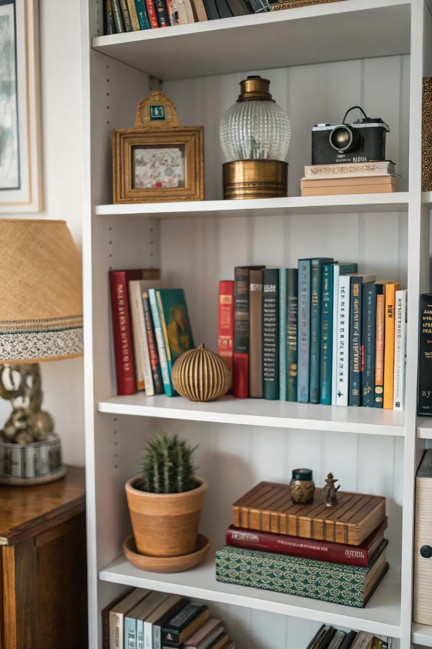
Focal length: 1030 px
object width the terracotta pot at [165, 519]	0.4 ft.
the tan book at [311, 516] span	0.8 ft.
the terracotta saucer at [166, 560] max extent	0.4 ft.
